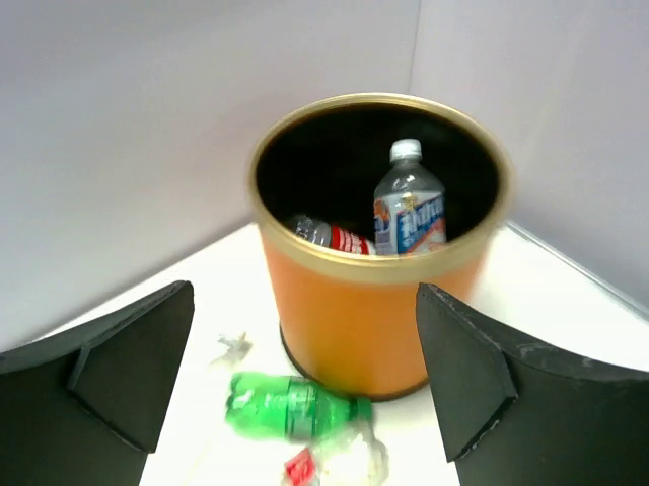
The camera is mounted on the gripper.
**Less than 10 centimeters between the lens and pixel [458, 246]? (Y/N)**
N

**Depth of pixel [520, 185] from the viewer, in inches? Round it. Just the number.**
25

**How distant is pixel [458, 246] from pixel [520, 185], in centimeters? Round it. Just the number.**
44

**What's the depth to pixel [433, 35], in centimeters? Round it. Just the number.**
64

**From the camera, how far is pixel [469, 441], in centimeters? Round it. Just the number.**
10

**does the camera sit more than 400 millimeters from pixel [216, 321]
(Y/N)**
Y

